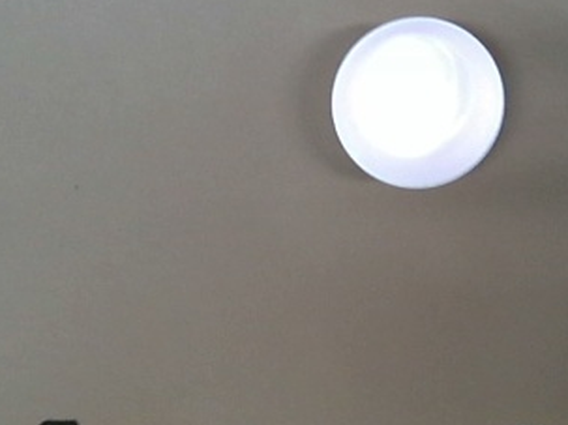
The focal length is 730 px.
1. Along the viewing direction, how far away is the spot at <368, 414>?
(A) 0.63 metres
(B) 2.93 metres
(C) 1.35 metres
A
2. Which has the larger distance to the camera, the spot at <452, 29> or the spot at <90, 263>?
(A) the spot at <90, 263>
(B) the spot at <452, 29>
A
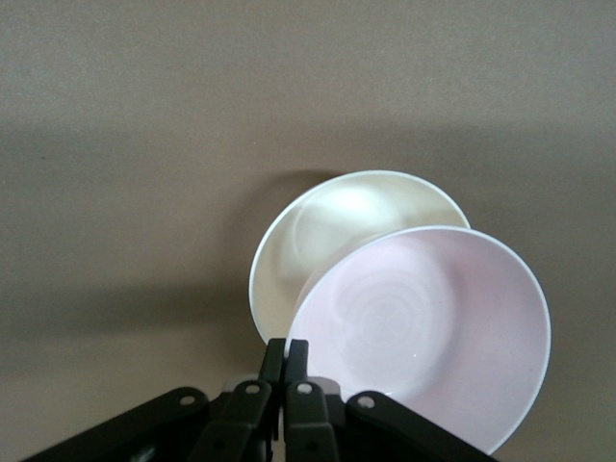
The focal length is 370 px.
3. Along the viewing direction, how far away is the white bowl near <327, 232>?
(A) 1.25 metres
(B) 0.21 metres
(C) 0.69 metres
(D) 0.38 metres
B
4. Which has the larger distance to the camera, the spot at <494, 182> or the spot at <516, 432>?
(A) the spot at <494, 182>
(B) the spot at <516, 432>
B
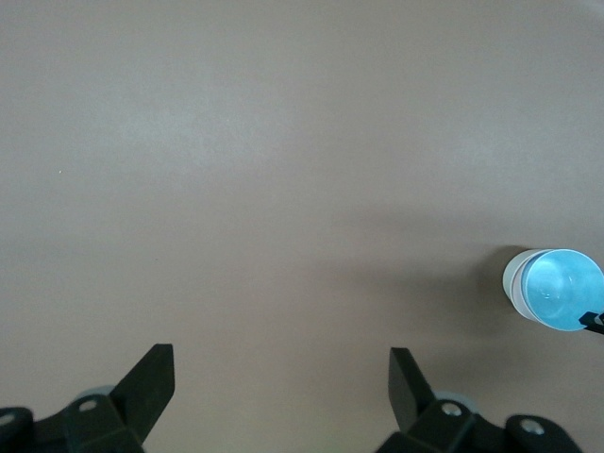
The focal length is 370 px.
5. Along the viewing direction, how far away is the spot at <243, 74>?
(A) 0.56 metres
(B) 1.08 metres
A
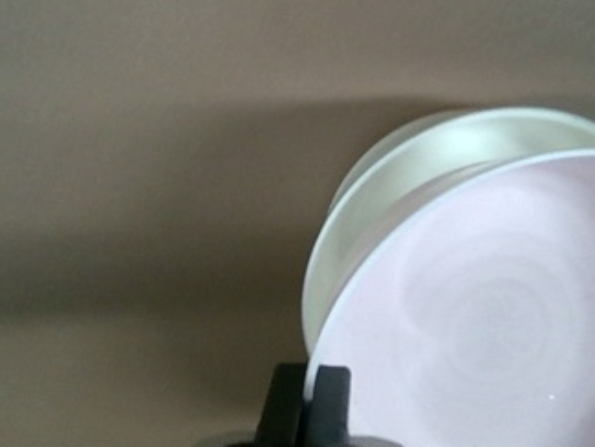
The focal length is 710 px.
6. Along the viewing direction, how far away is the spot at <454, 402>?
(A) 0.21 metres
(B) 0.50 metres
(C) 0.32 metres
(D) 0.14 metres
A
